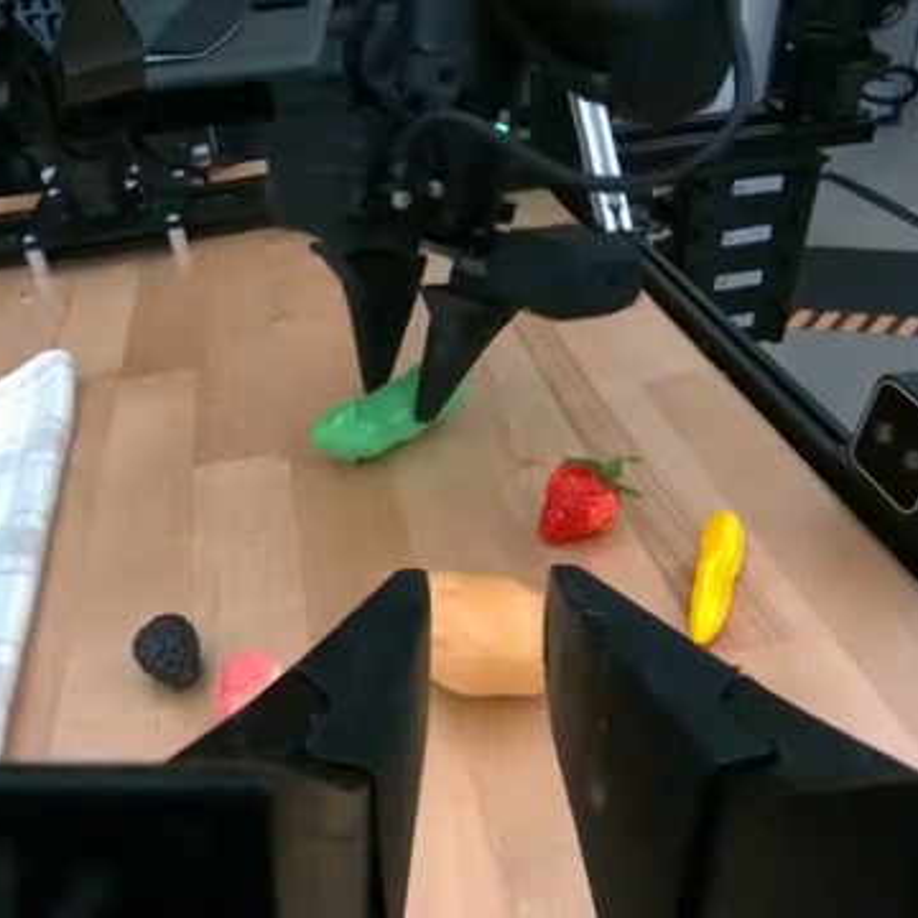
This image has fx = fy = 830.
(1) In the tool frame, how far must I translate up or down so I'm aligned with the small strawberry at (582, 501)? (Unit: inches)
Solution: Down 2.8 in.
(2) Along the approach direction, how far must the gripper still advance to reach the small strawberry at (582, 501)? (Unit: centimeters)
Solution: About 21.1 cm.
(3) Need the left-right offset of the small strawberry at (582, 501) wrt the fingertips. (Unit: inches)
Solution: Right 2.2 in.
